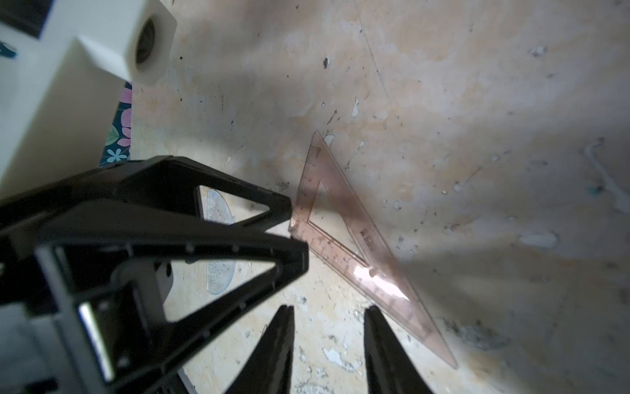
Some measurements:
- Tell me if the stencil ruler is further right than the fingers.
Options: Yes | No
- Yes
- How far does the hand need to go straight ahead to be even with the stencil ruler?
Options: 5.2 cm | 3.1 cm
- 3.1 cm
